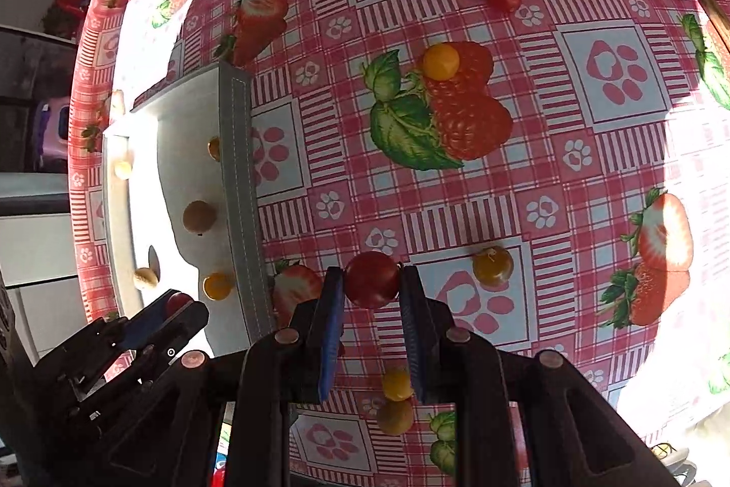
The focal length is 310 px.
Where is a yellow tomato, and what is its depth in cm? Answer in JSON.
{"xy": [441, 59], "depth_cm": 16.0}
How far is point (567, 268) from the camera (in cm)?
15.3
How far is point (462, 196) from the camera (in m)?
0.17
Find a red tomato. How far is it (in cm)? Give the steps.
Pixel: (370, 274)
Opposite edges: (371, 251), (371, 308)
Size in the image = 308 - 251 = 57 px
Physical size ≈ 2.3 cm
Distance = focal length * physical size / size in the image = 310 * 2.3 / 57 = 12.5 cm
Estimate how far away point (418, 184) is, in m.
0.18
